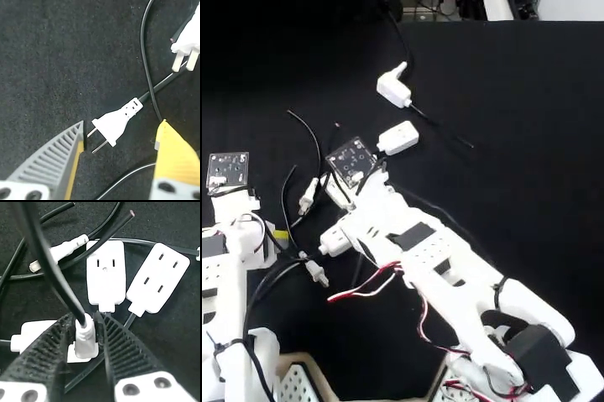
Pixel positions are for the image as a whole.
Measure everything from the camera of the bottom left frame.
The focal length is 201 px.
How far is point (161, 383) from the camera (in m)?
0.078
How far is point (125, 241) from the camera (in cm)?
17.2
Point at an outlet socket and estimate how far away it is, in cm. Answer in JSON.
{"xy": [105, 276], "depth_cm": 15.1}
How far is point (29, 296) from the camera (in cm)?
16.6
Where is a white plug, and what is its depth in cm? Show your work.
Location: (83, 343)
Opposite edges: (75, 336), (95, 336)
Span in the image = 95 - 75 = 20 px
Actual span ≈ 1.3 cm
Distance from the camera = focal length × actual span / span in the image = 201 × 1.3 / 20 = 13.1 cm
